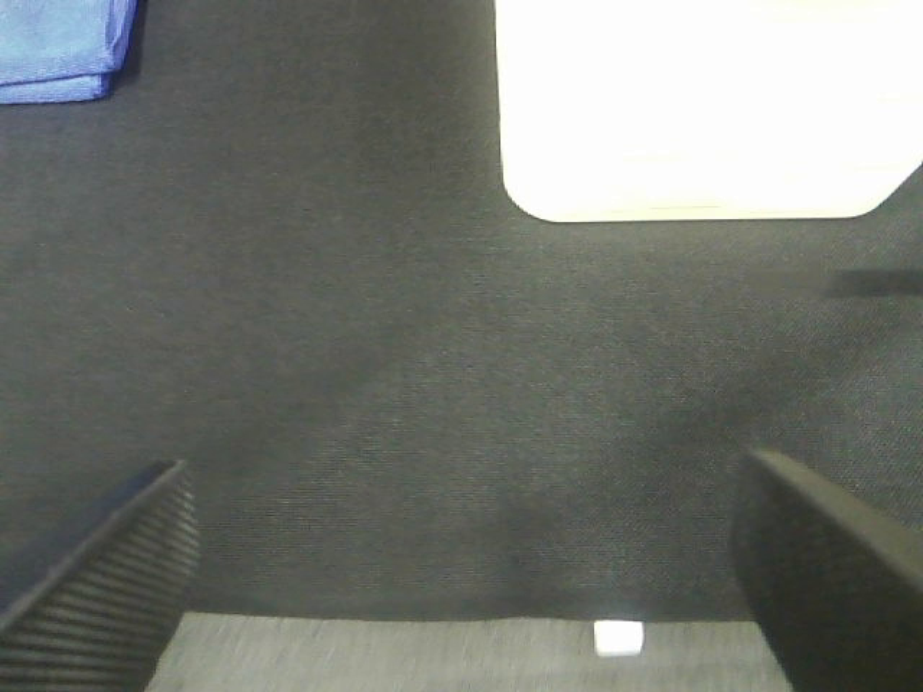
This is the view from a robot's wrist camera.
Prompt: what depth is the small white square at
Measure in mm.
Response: 299

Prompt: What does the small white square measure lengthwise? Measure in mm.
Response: 20

